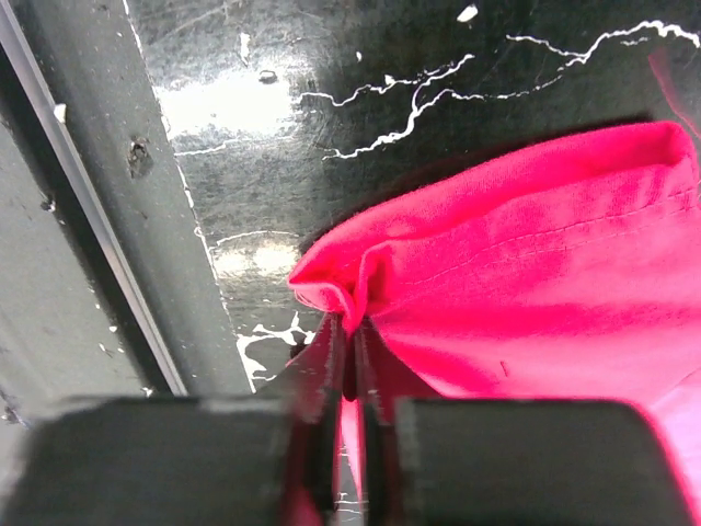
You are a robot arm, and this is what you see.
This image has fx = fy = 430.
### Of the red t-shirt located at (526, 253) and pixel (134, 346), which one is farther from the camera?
Pixel (134, 346)

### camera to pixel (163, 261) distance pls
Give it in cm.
~14.1 centimetres

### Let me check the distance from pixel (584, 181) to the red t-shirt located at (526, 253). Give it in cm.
~2.5 centimetres

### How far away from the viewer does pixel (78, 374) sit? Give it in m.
~0.169 metres

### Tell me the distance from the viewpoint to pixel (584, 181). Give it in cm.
~11.6 centimetres

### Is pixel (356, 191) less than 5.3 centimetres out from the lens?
No

